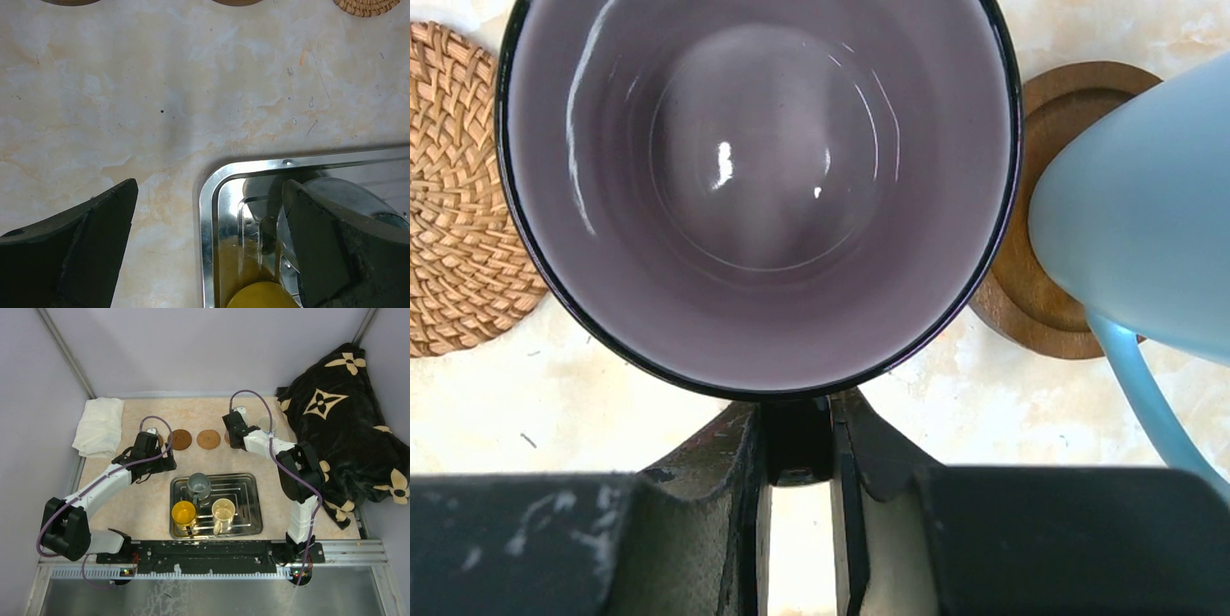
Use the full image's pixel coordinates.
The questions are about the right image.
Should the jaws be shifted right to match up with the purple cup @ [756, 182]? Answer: nope
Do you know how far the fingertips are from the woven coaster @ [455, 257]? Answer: Looks like 12.6 cm.
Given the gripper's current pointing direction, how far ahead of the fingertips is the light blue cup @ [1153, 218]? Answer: 1.5 cm.
